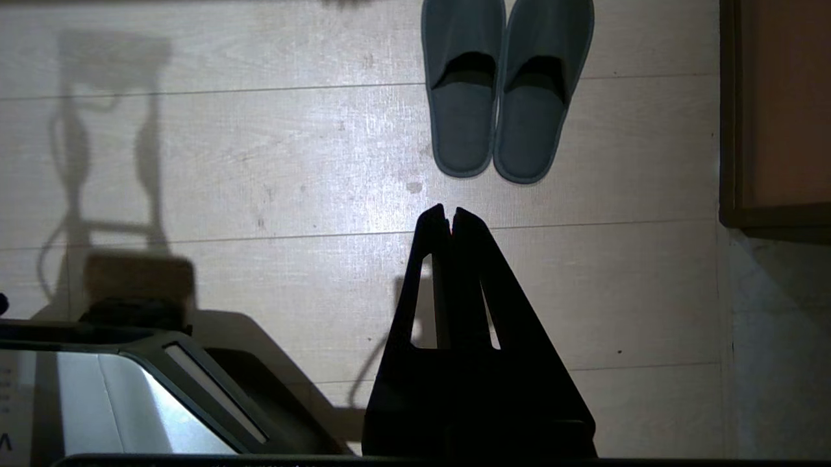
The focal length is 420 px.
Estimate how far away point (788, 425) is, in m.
0.574
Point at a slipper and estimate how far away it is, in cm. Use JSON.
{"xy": [552, 23], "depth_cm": 50.2}
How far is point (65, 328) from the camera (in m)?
0.348
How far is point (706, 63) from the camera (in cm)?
56.4
